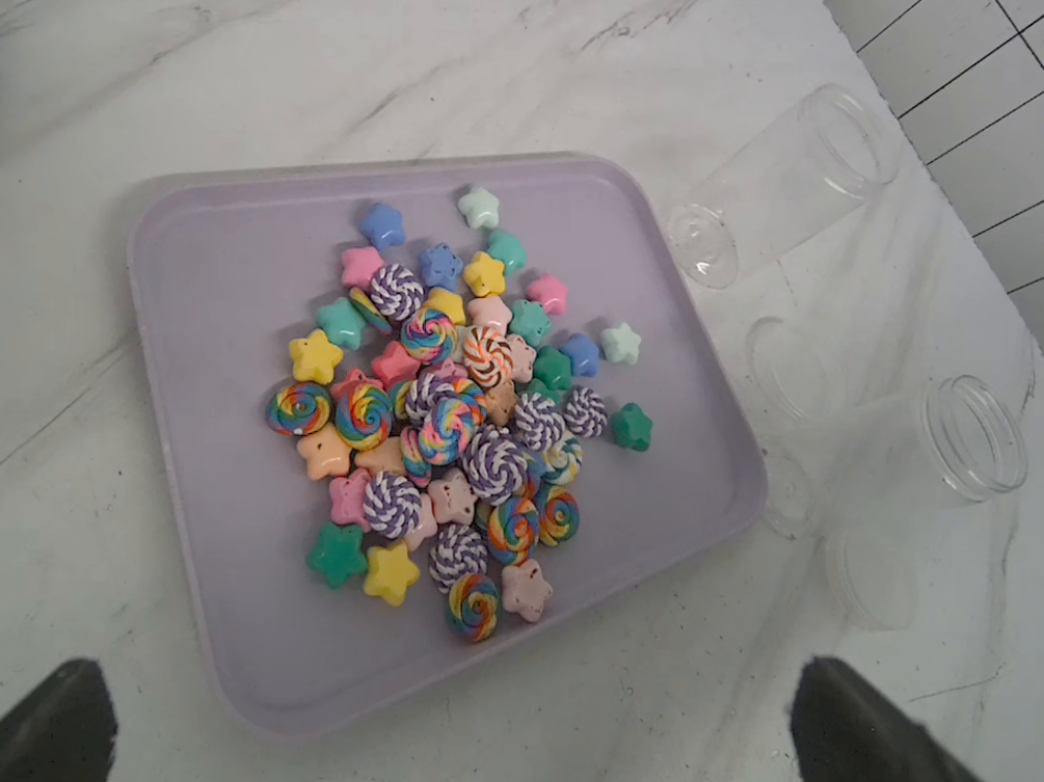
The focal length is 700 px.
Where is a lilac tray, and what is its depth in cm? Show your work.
Pixel: (233, 250)
Opposite edges: (312, 174), (520, 641)
Apparent size = sqrt((520 - 312)^2 + (641 - 174)^2) = 511 px
Real size: about 22.2 cm
Distance from the camera = focal length * real size / apparent size = 700 * 22.2 / 511 = 30.4 cm
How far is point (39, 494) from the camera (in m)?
0.250
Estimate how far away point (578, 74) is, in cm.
48.9
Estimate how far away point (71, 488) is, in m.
0.255
